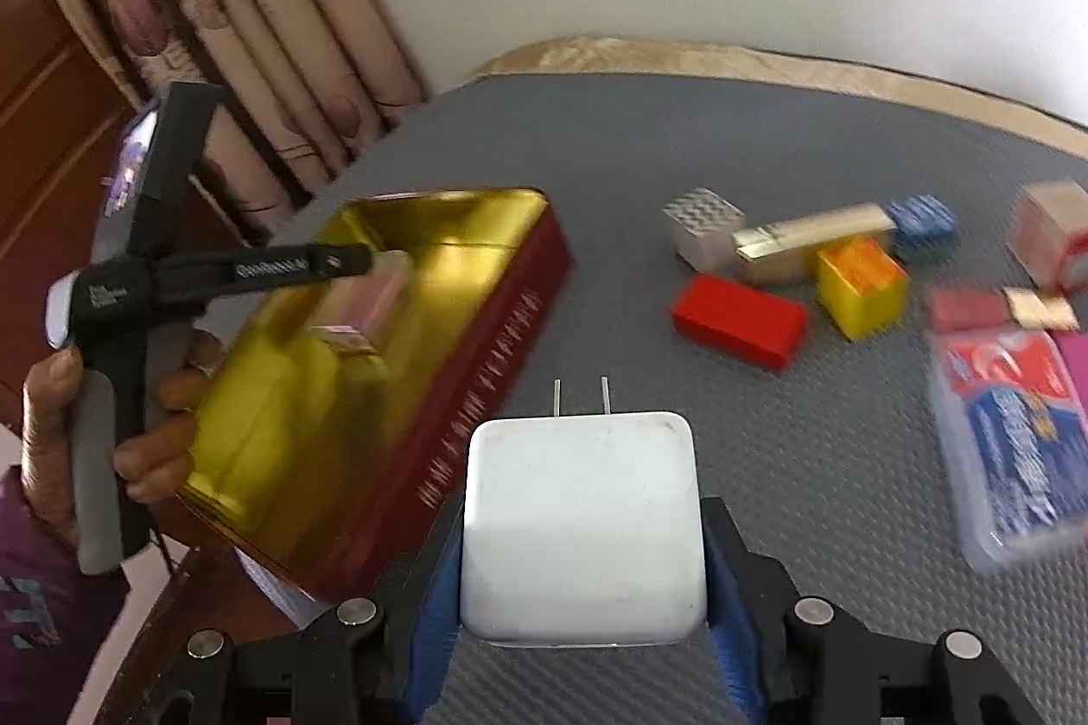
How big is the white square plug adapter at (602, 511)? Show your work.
True size ≈ 4.4 cm
Opposite edges: (464, 513), (699, 511)
Size in pixels = √((699 - 464)² + (513 - 511)²) = 235 px
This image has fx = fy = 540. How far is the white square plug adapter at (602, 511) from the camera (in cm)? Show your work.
Distance from the camera = focal length × true size / size in pixels = 540 × 4.4 / 235 = 10.1 cm
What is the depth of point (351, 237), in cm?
37.1
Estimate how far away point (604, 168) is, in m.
0.374
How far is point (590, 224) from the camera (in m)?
0.335
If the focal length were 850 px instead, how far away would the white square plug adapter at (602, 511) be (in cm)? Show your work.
Distance from the camera = focal length × true size / size in pixels = 850 × 4.4 / 235 = 15.9 cm
